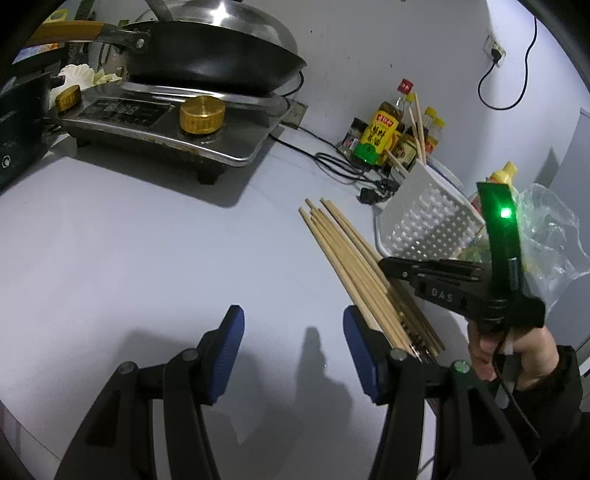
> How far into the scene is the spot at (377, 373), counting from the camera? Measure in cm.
Roughly 6.8 centimetres
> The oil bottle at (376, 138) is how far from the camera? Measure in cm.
Roughly 45.1 centimetres
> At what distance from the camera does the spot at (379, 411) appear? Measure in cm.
Roughly 12.6 centimetres
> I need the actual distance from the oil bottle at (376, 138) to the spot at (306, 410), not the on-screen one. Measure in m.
Roughly 0.526 metres
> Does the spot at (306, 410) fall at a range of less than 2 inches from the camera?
No
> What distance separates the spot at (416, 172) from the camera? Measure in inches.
Roughly 9.4 inches
